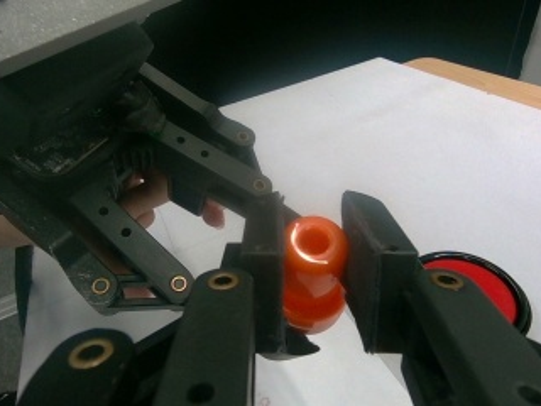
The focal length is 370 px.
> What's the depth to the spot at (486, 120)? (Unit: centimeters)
Close to 37.3 centimeters.
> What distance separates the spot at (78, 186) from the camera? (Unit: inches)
Its depth is about 4.5 inches.
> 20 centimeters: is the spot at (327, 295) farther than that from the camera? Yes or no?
no
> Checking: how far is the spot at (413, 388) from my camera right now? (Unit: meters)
The spot at (413, 388) sits about 0.070 meters away.
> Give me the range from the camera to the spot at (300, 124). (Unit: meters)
About 0.425 meters from the camera.
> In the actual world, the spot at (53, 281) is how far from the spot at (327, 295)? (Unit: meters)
My estimate is 0.256 meters.
